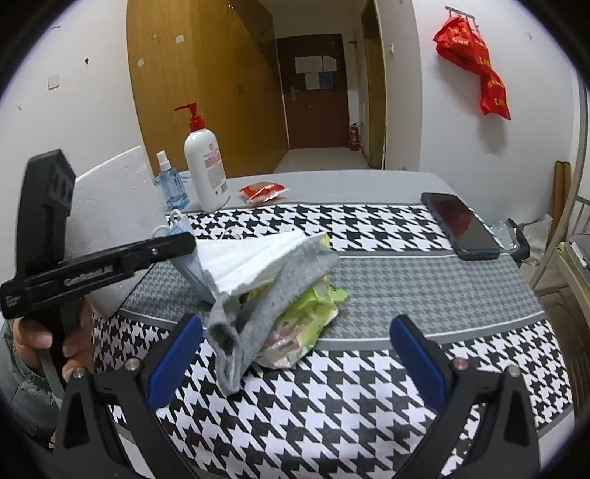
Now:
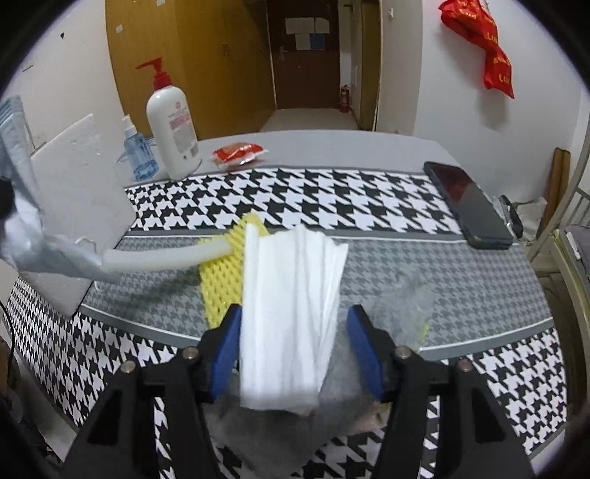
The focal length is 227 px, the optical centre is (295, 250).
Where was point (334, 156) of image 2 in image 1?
[344, 193]
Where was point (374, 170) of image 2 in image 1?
[378, 204]
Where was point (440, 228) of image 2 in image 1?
[434, 246]
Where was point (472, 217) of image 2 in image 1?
[461, 234]
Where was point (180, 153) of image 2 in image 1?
[213, 189]
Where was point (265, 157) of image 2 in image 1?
[286, 195]
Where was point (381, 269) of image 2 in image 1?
[383, 279]
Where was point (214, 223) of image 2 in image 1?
hidden
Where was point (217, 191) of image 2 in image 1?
[246, 222]
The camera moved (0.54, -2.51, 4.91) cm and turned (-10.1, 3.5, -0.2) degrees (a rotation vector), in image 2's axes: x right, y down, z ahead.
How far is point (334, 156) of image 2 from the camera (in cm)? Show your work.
In image 1: (344, 193)
Lens distortion: too large to triangulate
Depth by eye ≈ 30.8 cm
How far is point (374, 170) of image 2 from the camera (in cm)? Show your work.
In image 1: (378, 204)
Lens distortion: too large to triangulate
Depth by eye ≈ 27.7 cm
